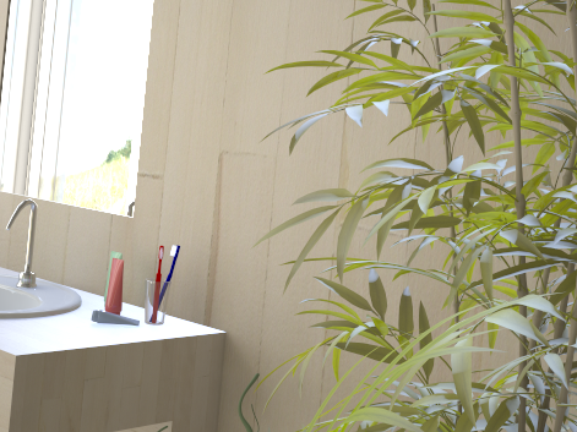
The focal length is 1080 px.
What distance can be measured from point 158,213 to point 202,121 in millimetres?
260

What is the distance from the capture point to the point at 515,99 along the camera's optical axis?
3.92 ft

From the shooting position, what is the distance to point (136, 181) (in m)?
2.66

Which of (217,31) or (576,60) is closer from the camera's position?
(576,60)

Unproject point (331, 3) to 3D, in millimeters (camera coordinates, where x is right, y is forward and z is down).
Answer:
(89, 2223, -442)

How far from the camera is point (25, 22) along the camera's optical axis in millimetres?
3012

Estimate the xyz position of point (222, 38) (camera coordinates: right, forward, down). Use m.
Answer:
(-0.15, 2.45, -0.40)

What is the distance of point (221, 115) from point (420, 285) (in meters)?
0.66

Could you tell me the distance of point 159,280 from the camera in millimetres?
2432

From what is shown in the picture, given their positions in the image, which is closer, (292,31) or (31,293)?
(292,31)

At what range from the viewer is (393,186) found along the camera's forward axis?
1551 mm

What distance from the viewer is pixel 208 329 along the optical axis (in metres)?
2.45

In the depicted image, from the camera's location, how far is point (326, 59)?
2.23 metres

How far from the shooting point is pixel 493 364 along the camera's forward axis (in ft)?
6.44

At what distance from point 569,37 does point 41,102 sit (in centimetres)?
160

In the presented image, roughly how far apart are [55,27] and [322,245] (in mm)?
1123

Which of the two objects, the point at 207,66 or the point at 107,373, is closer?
the point at 107,373

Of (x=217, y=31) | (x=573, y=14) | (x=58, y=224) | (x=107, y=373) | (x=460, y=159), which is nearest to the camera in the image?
(x=573, y=14)

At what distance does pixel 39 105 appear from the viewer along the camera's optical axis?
296 cm

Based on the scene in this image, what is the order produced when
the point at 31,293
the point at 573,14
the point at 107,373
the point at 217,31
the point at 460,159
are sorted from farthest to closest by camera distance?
the point at 31,293
the point at 217,31
the point at 107,373
the point at 460,159
the point at 573,14

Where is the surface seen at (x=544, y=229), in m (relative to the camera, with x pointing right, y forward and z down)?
(0.27, 1.16, 0.01)

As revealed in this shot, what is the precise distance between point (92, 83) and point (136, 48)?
0.63ft

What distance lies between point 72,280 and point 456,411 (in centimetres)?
167
